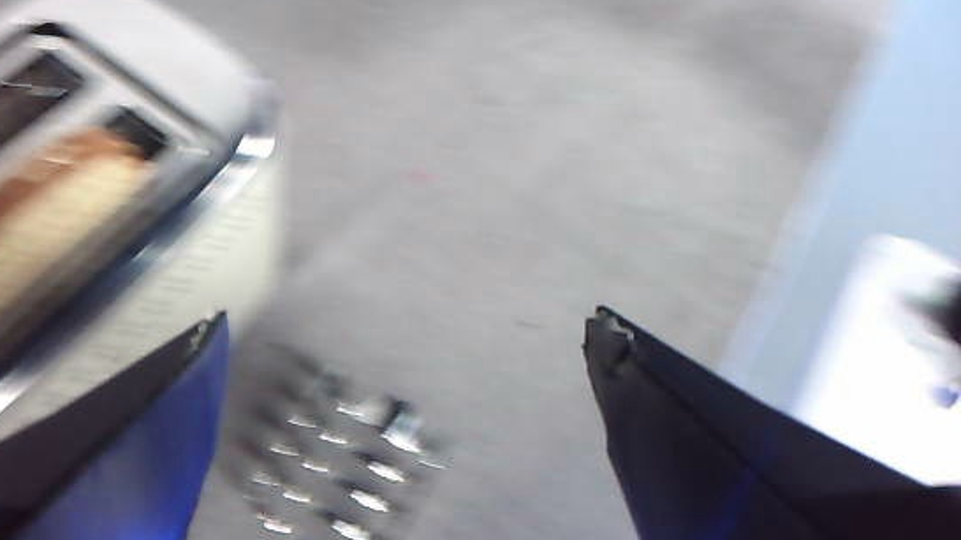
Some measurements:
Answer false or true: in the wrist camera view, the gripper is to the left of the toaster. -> False.
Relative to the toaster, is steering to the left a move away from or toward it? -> Toward.
